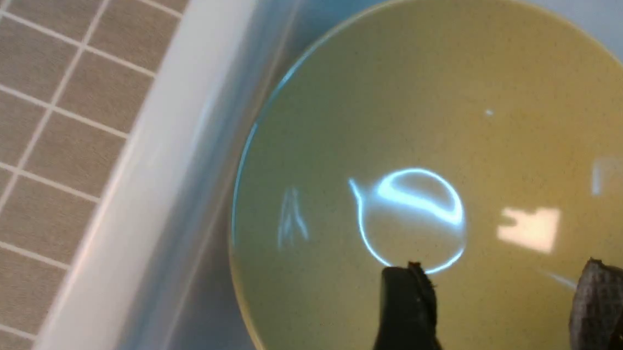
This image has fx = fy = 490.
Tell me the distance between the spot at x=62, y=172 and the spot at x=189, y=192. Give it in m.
0.143 m.
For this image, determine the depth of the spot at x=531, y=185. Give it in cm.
28.1 cm.
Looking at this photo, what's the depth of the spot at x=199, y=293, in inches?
10.7 in.
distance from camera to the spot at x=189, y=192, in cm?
16.2 cm.
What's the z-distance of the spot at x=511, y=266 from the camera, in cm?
28.3 cm.
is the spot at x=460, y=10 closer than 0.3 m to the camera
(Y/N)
Y.
